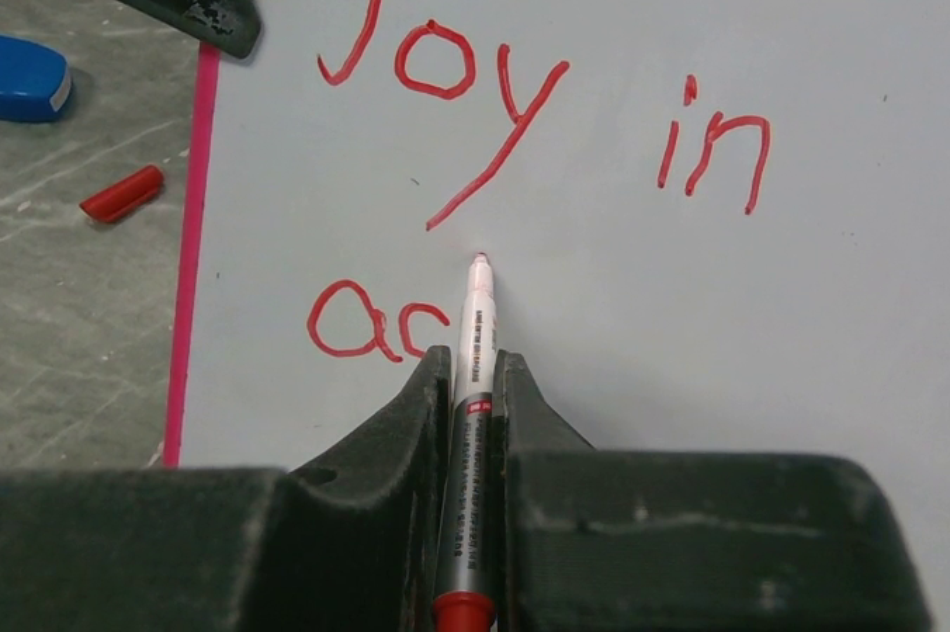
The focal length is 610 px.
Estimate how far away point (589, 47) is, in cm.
17.7
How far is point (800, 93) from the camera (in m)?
0.186
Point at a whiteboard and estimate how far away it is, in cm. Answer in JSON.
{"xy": [852, 322], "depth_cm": 21.9}
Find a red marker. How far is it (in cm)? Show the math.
Location: (107, 207)
Edge pixels: (90, 216), (161, 177)
Apparent size = √((161 − 90)² + (216 − 177)²) = 81 px
Real size ≈ 4.0 cm
Depth = focal length × real size / apparent size = 610 × 4.0 / 81 = 30.1 cm
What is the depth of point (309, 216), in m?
0.193
